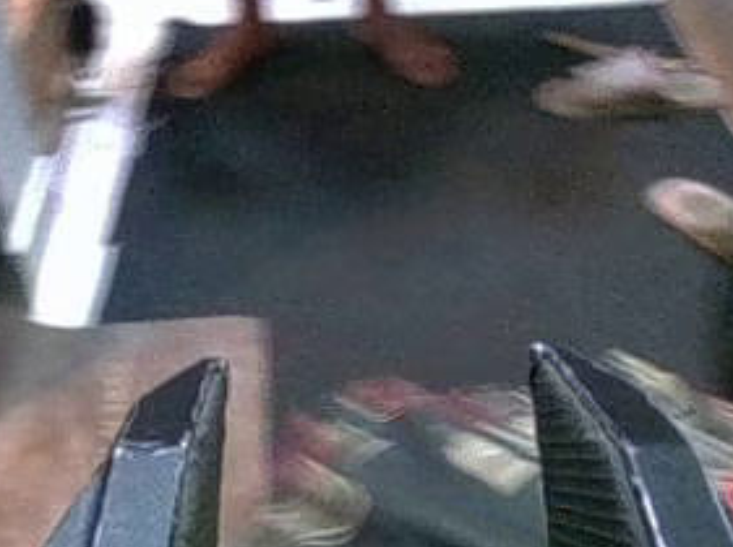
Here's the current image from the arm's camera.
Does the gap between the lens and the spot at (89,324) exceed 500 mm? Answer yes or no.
Yes.
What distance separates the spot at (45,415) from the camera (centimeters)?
99.3 cm.
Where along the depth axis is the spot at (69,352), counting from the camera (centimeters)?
105.8 cm.
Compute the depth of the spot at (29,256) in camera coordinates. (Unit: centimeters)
110.6 cm.
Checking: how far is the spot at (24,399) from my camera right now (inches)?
39.6 in.
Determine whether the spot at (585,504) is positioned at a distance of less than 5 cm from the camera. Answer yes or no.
No.
